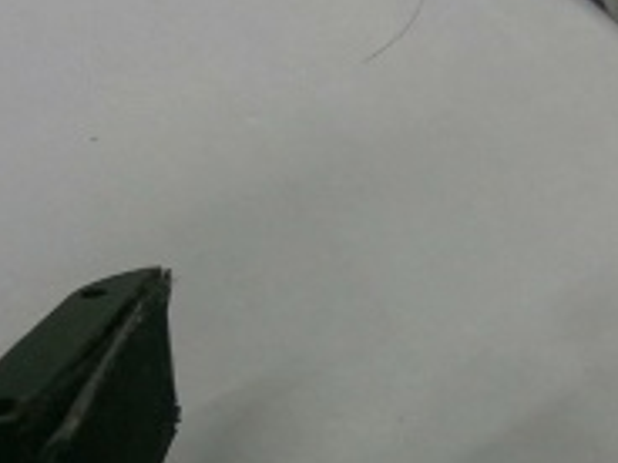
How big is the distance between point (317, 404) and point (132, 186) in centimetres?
5.7

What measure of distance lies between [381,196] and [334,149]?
0.015 metres

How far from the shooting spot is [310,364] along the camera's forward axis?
121 mm

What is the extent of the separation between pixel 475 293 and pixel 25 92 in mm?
102

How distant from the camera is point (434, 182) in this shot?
142mm

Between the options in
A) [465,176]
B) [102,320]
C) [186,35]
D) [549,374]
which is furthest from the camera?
[186,35]

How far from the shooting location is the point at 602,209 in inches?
5.40

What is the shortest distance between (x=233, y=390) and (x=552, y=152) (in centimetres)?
8.0

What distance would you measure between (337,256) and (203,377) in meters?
0.032

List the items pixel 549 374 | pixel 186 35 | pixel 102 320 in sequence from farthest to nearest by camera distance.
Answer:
pixel 186 35, pixel 549 374, pixel 102 320

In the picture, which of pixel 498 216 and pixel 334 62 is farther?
pixel 334 62

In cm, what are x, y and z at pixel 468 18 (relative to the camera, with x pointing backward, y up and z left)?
(-16.9, 5.0, -3.8)

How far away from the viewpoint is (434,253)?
0.133m

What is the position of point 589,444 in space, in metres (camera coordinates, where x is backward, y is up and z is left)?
(-0.111, -0.034, -0.045)

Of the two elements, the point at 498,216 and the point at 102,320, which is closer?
the point at 102,320

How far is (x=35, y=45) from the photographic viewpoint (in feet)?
0.547

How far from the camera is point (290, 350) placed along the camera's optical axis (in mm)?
123

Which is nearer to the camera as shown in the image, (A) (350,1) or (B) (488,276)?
(B) (488,276)

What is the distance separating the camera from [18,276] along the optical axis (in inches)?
5.23

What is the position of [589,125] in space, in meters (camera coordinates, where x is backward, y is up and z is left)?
(-0.150, 0.022, -0.059)

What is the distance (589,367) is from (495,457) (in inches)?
0.93

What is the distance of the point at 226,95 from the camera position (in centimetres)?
15.7

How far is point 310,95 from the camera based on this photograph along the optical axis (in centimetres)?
15.7
